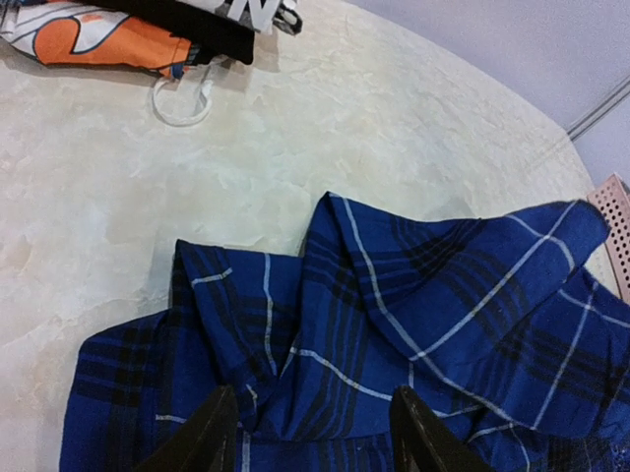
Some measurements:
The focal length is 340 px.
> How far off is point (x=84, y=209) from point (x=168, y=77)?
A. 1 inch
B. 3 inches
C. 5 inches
C
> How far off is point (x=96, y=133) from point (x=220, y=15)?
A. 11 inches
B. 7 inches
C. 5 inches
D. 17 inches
C
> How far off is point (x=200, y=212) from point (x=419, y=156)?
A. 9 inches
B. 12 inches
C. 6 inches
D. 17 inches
A
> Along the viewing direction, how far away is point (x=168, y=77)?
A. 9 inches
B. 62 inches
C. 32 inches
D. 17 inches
A
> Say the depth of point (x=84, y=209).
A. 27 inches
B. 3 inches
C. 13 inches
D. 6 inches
D
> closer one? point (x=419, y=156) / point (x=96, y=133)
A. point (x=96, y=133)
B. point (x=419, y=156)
A
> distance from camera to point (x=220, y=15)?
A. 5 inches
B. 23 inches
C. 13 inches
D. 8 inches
D
